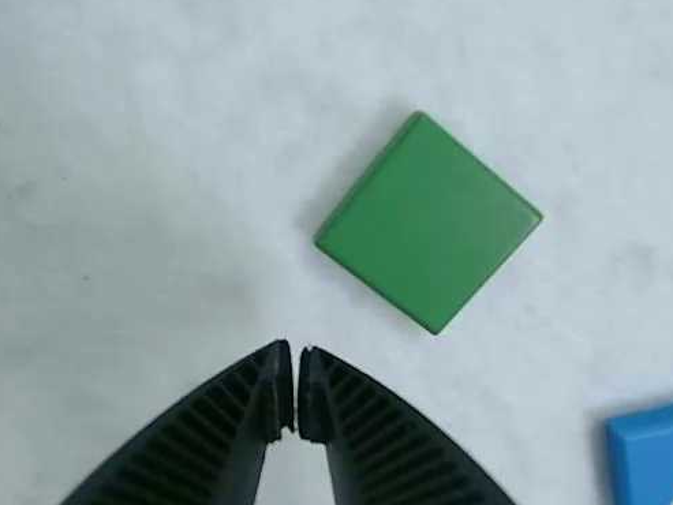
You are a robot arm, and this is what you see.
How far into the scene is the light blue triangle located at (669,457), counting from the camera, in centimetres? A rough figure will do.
15 cm.
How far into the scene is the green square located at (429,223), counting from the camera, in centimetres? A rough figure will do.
14 cm.
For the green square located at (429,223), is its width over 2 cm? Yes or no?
Yes.
